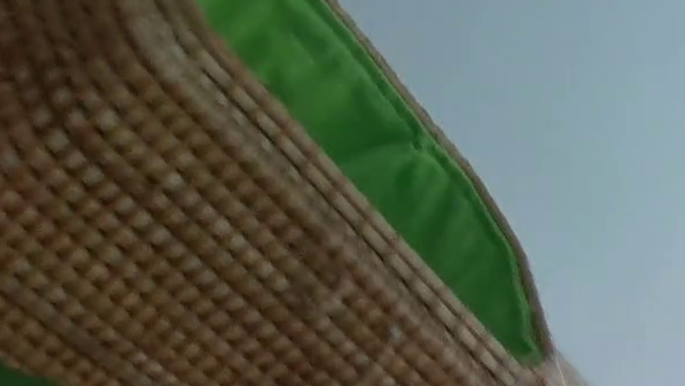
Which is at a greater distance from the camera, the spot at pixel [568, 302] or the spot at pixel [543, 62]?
The spot at pixel [568, 302]
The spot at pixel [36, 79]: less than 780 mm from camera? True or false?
True
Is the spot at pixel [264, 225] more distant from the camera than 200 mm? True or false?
True
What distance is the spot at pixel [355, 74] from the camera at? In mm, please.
Roughly 484 mm
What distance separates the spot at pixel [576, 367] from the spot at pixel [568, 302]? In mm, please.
Roughly 74 mm
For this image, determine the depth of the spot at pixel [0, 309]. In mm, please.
Roughly 322 mm
